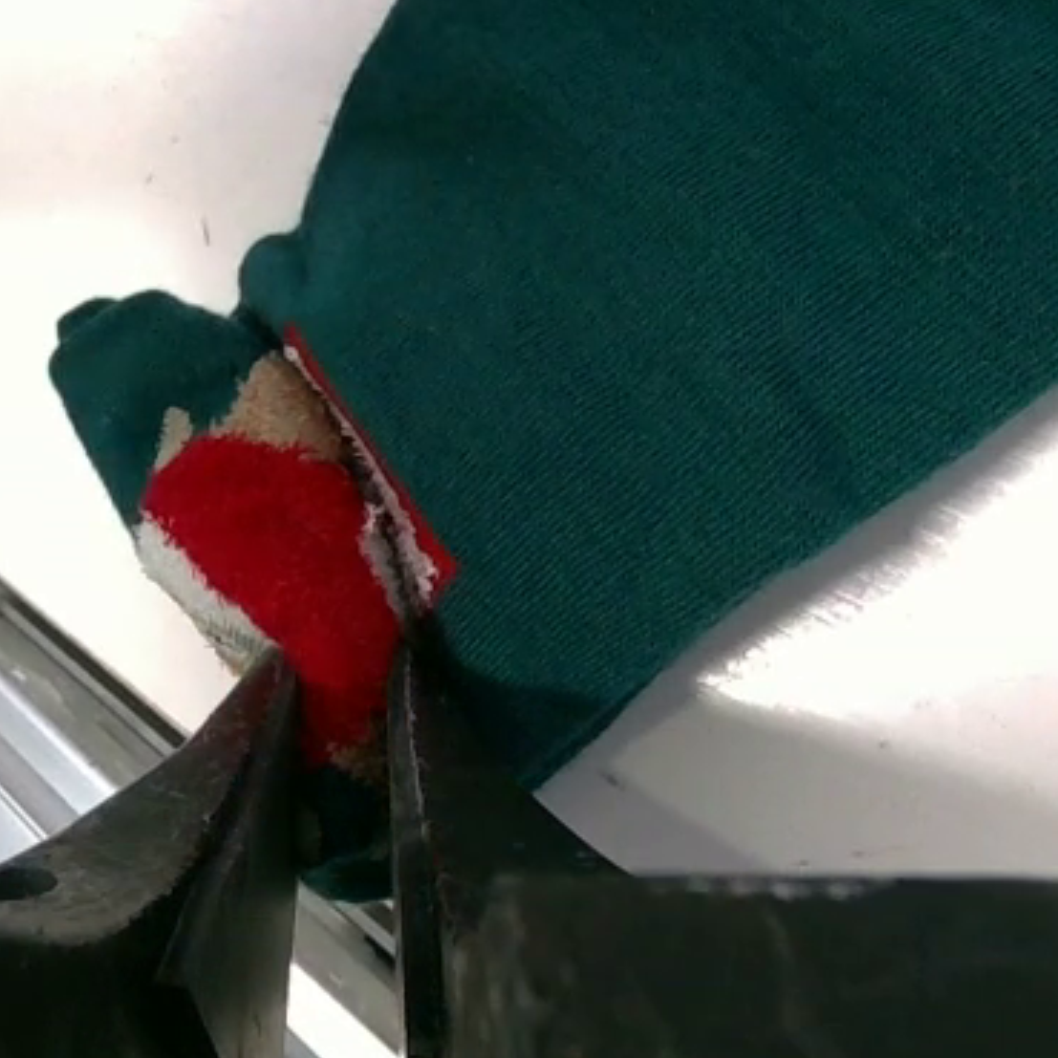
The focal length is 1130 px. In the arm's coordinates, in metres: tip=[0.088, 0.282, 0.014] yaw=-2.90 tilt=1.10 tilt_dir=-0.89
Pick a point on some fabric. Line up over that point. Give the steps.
Fabric: at (744, 173)
Spot straight below the gripper: (400, 675)
Offset right in the image ≈ 0.055 m
Offset up in the image ≈ 0.056 m
Image right, in the arm's axes = (cos(yaw), sin(yaw)) = (cos(-2.90), sin(-2.90)) = (-0.971, -0.239)
Image up, in the arm's axes = (-sin(yaw), cos(yaw)) = (0.239, -0.971)
Move = offset right × image right + offset up × image up = 0.055 × (-0.971, -0.239) + 0.056 × (0.239, -0.971) = (-0.040, -0.068) m
New position = tip + move = (0.088, 0.282) + (-0.040, -0.068) = (0.048, 0.214) m
Distance to move = √((-0.040)² + (-0.068)²) = 0.079 m
Lined up to begin with (within 0.02 m)? 0.079 ≥ 0.02, so no
